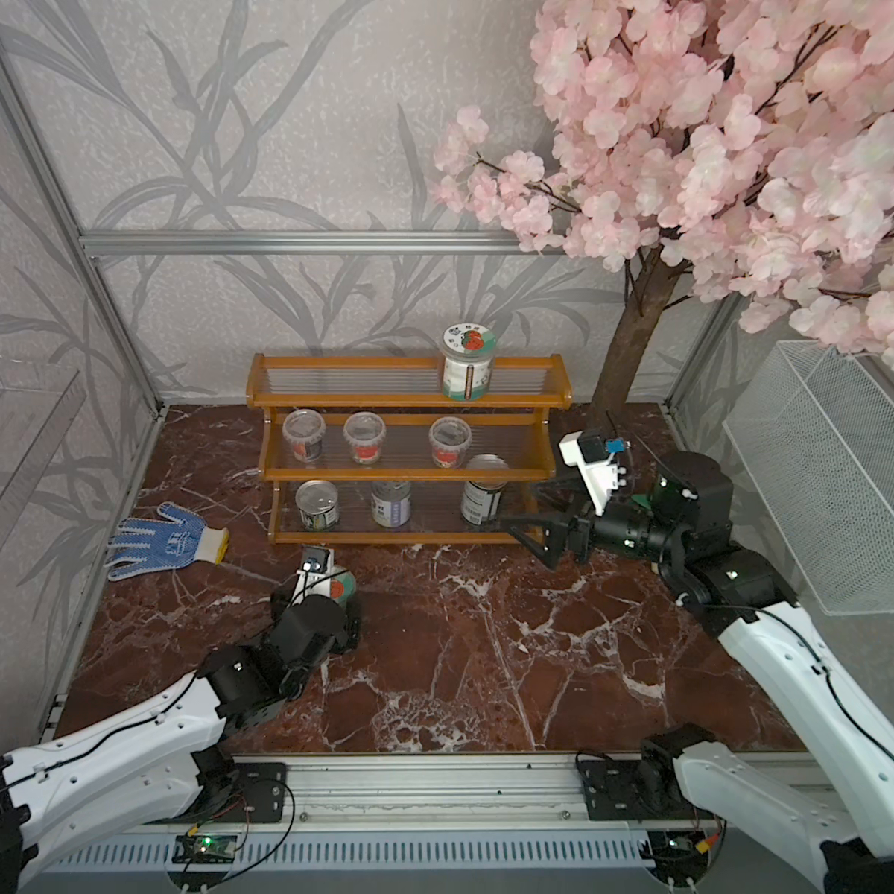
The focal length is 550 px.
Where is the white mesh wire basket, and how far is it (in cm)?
(869, 504), 63.0 cm
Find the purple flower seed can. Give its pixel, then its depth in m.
(392, 503), 0.957 m
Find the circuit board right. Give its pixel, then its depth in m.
(676, 852), 0.747 m
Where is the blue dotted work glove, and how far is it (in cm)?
(141, 547), 99.3 cm
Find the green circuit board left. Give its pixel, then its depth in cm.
(188, 848), 71.0 cm
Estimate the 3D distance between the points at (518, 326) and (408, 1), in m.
0.585
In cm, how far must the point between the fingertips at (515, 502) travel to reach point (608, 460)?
13.3
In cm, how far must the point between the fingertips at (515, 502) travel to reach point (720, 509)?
22.6
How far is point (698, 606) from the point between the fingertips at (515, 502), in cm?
23.2
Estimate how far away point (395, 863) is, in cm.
70.5
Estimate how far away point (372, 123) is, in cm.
83.7
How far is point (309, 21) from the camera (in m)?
0.742
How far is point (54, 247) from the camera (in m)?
0.924
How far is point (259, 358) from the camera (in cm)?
87.0
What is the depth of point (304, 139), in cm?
85.5
